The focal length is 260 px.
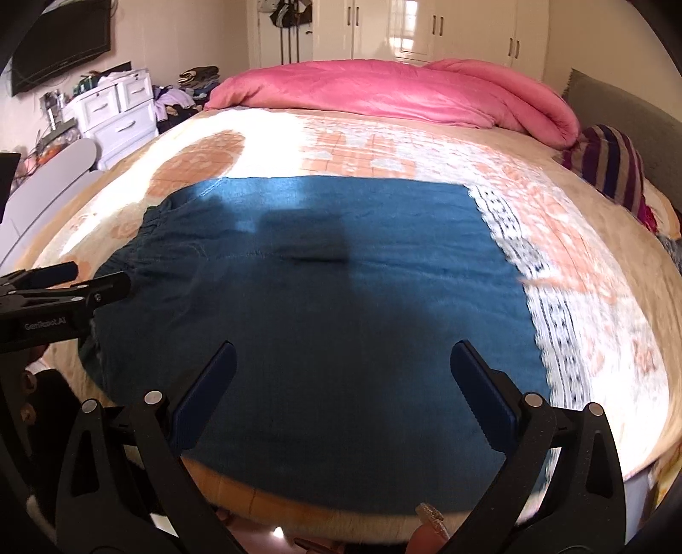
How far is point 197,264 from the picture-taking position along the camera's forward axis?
224mm

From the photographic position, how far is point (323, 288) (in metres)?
0.215

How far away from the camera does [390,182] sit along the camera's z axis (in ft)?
1.151

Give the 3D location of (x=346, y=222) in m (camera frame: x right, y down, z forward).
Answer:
(0.005, -0.052, 0.279)

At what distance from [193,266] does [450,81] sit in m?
1.149

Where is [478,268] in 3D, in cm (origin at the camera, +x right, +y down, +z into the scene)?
(13.6, -0.2, 23.7)

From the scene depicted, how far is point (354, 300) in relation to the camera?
208mm

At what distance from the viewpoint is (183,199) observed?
28.9 centimetres

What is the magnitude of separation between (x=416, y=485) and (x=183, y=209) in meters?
0.356

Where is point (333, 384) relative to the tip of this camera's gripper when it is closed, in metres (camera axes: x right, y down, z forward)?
(-0.007, 0.038, 0.031)

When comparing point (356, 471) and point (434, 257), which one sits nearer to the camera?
point (356, 471)

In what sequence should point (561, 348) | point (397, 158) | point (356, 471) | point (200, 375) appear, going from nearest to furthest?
point (200, 375) < point (356, 471) < point (561, 348) < point (397, 158)

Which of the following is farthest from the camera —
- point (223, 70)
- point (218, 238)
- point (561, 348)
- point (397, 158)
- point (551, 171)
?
point (223, 70)

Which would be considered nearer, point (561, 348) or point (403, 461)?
point (403, 461)

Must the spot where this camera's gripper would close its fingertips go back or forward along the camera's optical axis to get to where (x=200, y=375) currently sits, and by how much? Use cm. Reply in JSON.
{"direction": "back", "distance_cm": 5.5}

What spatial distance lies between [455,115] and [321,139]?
21.29 inches

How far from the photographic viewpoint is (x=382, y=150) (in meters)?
0.464

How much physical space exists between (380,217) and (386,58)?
99.69 inches

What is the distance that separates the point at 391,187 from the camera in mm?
340

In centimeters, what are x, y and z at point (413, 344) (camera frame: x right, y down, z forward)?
(5.2, 5.3, 18.1)

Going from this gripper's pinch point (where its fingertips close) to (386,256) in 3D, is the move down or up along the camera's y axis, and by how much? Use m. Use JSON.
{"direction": "up", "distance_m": 0.050}

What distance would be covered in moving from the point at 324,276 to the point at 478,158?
485 millimetres

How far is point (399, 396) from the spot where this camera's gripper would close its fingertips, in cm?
6.3

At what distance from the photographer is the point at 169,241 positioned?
0.794 feet

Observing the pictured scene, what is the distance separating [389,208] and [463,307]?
153 mm

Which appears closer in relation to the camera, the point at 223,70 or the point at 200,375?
the point at 200,375

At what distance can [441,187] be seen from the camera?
1.156ft
